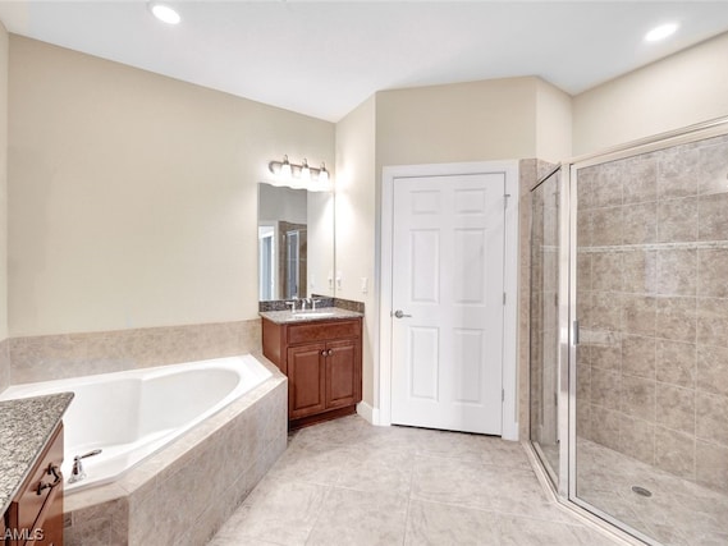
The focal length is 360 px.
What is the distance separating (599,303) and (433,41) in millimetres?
2007

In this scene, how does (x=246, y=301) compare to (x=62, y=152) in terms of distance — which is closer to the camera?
(x=62, y=152)

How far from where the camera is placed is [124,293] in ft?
8.29

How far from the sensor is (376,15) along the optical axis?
6.58 ft

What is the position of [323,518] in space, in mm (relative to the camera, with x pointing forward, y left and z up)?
(1823, 207, -1247)

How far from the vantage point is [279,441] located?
239 centimetres

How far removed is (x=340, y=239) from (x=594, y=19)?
2.33 m

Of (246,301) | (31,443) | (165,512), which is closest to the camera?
(31,443)

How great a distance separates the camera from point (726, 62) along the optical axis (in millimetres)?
2070

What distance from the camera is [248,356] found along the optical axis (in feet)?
9.67

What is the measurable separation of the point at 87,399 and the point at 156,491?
50.3 inches

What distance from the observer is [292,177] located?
322cm

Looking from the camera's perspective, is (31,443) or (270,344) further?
(270,344)

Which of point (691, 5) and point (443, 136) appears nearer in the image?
point (691, 5)

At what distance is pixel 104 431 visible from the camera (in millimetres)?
2270

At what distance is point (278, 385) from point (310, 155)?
2093mm

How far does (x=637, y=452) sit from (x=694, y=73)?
2.44m

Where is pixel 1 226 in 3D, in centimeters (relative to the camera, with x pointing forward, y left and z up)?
(210, 210, 27)

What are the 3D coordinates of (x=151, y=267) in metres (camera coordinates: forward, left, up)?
(2.63, 1.54, 0.04)

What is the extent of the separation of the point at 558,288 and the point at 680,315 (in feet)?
2.46

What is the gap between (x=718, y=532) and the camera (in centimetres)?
171

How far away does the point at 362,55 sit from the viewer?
2.38m

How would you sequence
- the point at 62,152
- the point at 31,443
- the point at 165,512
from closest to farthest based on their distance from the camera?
1. the point at 31,443
2. the point at 165,512
3. the point at 62,152
